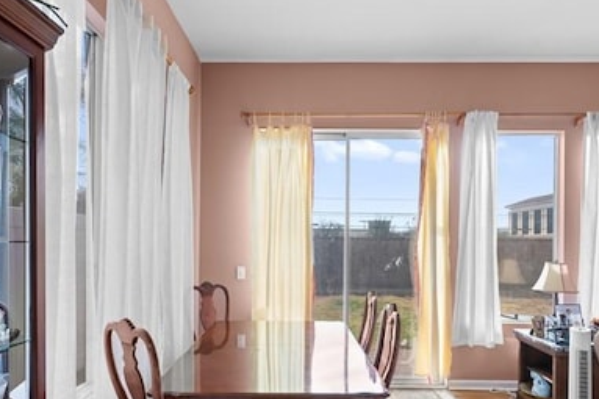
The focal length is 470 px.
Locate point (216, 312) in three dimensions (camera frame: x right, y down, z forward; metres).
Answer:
(-0.72, 0.99, 3.96)

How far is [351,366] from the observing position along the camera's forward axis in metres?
2.01

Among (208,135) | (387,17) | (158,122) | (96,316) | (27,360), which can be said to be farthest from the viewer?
(208,135)

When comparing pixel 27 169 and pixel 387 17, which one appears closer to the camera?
pixel 27 169

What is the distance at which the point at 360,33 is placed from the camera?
12.0ft

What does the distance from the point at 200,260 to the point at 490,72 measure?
9.77ft

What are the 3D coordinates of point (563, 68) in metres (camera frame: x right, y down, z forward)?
(2.25, -1.10, 4.18)

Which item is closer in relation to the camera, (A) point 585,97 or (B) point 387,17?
(B) point 387,17

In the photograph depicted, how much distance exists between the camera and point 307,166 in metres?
3.98

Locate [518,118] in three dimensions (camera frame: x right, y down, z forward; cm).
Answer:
(187, -68, 414)

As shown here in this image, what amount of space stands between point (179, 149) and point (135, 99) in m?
0.83

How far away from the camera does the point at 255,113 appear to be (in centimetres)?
409

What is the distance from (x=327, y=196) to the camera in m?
4.18

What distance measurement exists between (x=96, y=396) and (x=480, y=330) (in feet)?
10.2

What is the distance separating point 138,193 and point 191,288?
46.9 inches

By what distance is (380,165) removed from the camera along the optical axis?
4218mm

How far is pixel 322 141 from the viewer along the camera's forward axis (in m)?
4.23

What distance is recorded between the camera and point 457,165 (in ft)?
13.5

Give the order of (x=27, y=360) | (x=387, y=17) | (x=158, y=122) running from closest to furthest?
(x=27, y=360) < (x=158, y=122) < (x=387, y=17)

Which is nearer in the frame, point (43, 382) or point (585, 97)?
point (43, 382)

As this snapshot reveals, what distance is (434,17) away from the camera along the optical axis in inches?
135

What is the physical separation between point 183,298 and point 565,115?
3.51m

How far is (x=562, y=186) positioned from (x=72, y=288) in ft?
13.1
